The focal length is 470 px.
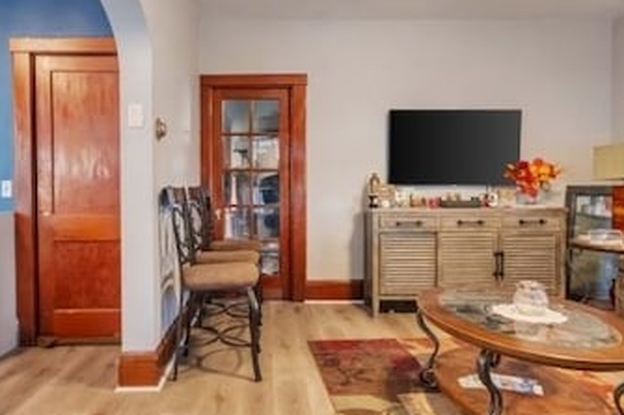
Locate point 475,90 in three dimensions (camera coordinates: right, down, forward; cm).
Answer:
(149, -109, 445)

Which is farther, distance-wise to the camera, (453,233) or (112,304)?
(453,233)

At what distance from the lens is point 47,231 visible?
307 centimetres

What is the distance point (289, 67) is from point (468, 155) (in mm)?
1819

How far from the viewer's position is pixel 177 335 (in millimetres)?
2820

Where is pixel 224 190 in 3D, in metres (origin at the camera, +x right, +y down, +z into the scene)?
(-0.84, -0.16, 4.32)

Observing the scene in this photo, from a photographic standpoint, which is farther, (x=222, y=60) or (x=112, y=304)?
(x=222, y=60)

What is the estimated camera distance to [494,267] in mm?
4012

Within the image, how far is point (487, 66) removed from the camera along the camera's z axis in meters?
4.46

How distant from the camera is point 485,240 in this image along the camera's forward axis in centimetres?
400

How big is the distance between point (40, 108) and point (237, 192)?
5.96 feet

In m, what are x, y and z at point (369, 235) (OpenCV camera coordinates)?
(0.47, 0.23, 4.06)

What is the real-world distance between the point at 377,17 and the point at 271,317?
2.81 metres

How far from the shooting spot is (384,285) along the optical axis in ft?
12.9

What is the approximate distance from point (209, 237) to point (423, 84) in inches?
95.0

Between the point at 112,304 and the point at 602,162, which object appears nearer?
the point at 112,304

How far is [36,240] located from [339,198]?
2523 mm

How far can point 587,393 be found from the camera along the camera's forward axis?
89.4 inches

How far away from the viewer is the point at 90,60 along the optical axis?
3016 mm

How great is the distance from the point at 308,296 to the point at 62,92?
104 inches

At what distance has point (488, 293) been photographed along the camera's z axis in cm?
252
